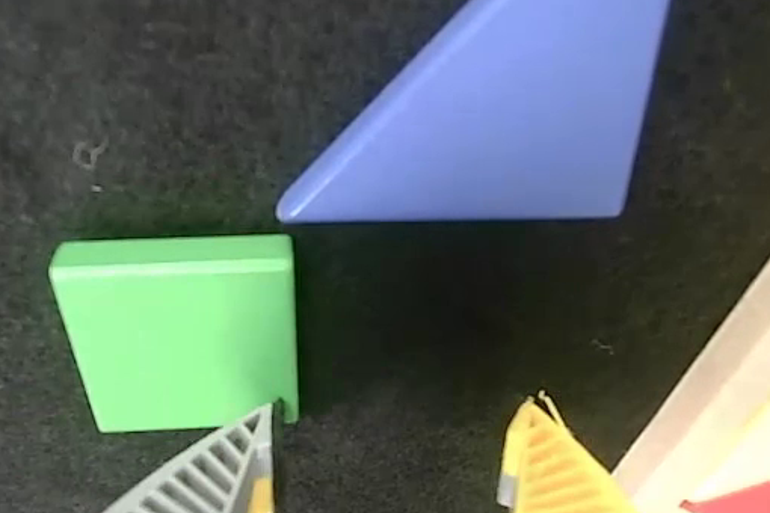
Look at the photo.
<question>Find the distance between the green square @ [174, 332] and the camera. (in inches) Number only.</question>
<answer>4</answer>
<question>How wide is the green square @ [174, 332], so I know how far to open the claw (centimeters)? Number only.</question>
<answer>4</answer>
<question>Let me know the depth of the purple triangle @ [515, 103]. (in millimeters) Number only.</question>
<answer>87</answer>
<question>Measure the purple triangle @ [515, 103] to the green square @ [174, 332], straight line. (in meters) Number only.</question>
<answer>0.06</answer>
